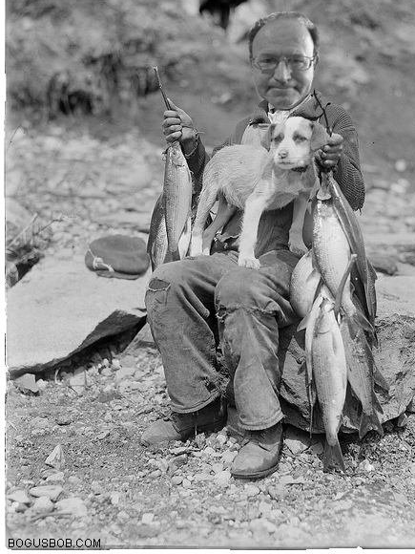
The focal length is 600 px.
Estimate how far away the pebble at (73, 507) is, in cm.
259.8
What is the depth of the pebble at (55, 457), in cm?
298.2
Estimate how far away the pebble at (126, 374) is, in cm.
401.6
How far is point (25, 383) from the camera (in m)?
3.74
